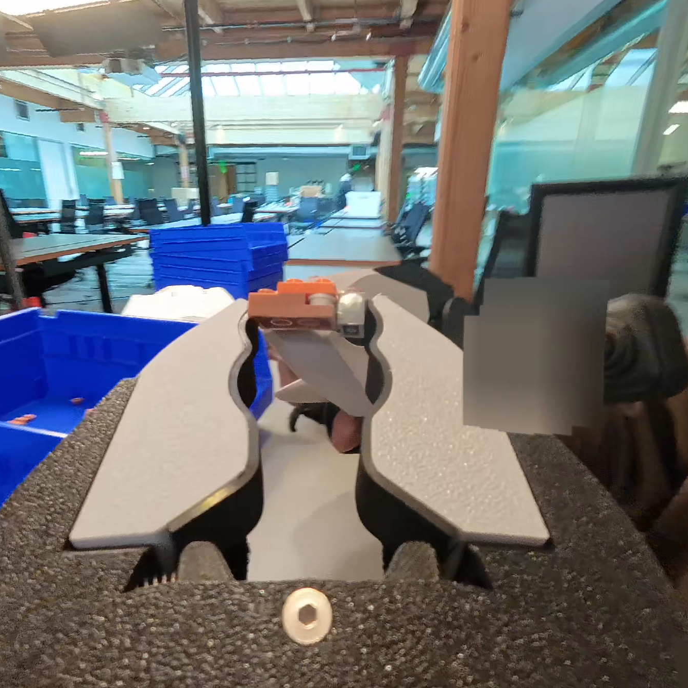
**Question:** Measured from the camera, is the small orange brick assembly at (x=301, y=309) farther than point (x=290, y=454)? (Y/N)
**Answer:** N

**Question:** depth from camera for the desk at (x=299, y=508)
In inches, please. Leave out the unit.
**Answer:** 12.5

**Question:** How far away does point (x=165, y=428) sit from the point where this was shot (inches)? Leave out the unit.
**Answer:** 3.1

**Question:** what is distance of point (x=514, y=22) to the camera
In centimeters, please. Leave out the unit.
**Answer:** 495.4

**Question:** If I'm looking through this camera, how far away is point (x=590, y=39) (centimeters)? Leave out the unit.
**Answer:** 351.7

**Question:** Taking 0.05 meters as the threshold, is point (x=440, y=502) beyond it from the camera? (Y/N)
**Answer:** Y

